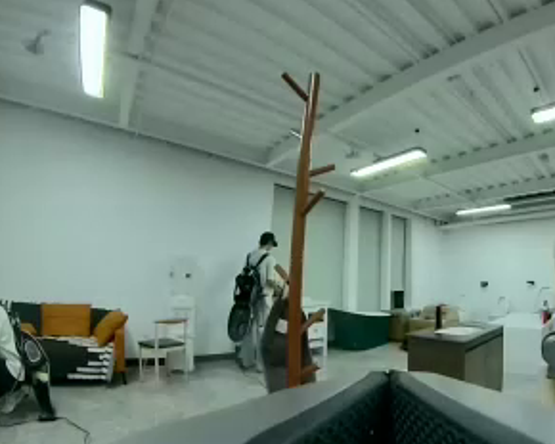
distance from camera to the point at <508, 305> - 536.0 centimetres
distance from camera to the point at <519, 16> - 165.1 centimetres
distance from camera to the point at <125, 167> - 500.0 centimetres
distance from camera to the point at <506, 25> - 175.7 centimetres
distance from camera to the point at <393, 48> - 265.9 centimetres
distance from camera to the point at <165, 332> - 448.8 centimetres
